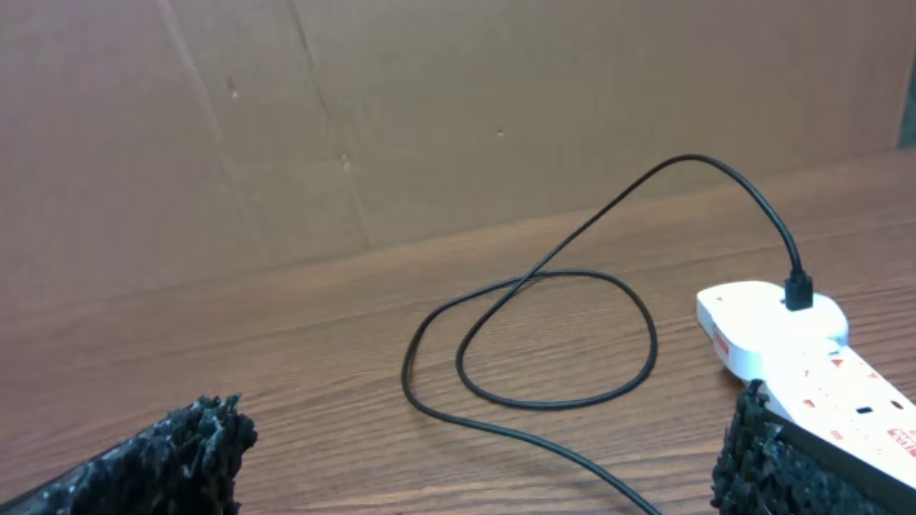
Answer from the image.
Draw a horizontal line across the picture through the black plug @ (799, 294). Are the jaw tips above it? No.
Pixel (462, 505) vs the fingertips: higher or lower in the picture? Lower.
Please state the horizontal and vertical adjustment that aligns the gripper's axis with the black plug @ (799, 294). 18.0 cm to the right and 7.5 cm down.
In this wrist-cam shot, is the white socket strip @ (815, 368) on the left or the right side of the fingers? Right.
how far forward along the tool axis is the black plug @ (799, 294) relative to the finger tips 17.9 cm.
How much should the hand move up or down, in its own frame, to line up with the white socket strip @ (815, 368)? 11.6 cm down.
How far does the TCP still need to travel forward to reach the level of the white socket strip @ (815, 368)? 16.3 cm.
